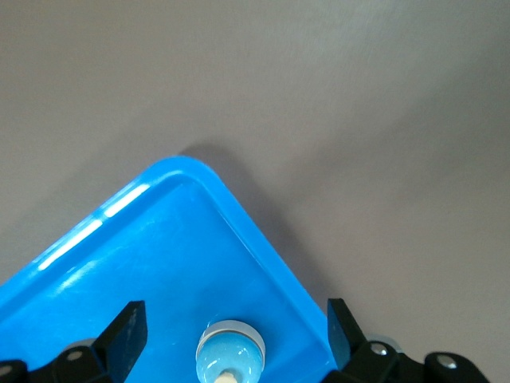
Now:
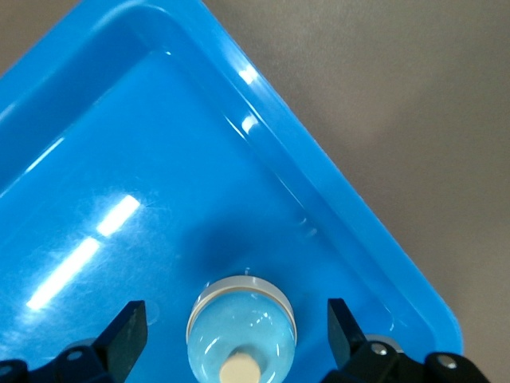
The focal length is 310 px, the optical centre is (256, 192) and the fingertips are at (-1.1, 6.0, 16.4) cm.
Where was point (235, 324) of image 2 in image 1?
[225, 353]
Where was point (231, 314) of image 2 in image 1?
[223, 347]
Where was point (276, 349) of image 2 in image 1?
[249, 371]
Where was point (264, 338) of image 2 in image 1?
[242, 364]
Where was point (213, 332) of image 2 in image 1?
[211, 357]
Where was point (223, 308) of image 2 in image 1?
[219, 343]
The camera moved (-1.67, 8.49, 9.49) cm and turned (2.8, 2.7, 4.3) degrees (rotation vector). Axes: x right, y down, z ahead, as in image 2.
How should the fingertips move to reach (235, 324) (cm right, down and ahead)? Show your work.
Match in image 1: (225, 353)
Lens distortion: small
With the camera's turn undone = (225, 353) rotated by (-2.8, -2.7, -4.3) degrees = (222, 376)
Disparity in y = 376 - 324 = 52 px
Pixels from centre = 376 - 192 = 184 px
Depth = (focal length * move down - pixels from centre * move ahead) / disparity = (310 * 8.49 - 184 * 9.49) / 52 = (2631.9 - 1746.16) / 52 = 885.74 / 52 = 17.0 cm
Right of the camera = (x - centre x) * depth / focal length = (235 - 256) * 17.0 / 310 = -1.2 cm
Down from the camera = (y - centre y) * depth / focal length = (324 - 192) * 17.0 / 310 = 7.2 cm
Offset = (right, down, depth) - fingertips = (-1.2, 7.2, 17.0) - (-1.1, 6.0, 16.4) = (-0.1, 1.2, 0.6) cm
If I closed now, would that point be between the fingertips? maybe
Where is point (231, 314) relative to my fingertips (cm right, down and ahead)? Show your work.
Match in image 1: (223, 347)
Lens distortion: small
With the camera's turn undone = (223, 347) rotated by (-2.8, -2.7, -4.3) degrees = (220, 370)
Disparity in y = 370 - 314 = 56 px
Pixels from centre = 370 - 192 = 178 px
Depth = (focal length * move down - pixels from centre * move ahead) / disparity = (310 * 8.49 - 178 * 9.49) / 56 = (2631.9 - 1689.22) / 56 = 942.68 / 56 = 16.8 cm
Right of the camera = (x - centre x) * depth / focal length = (231 - 256) * 16.8 / 310 = -1.4 cm
Down from the camera = (y - centre y) * depth / focal length = (314 - 192) * 16.8 / 310 = 6.6 cm
Offset = (right, down, depth) - fingertips = (-1.4, 6.6, 16.8) - (-1.1, 6.0, 16.4) = (-0.3, 0.6, 0.4) cm
If I closed now, would that point be between the fingertips? yes
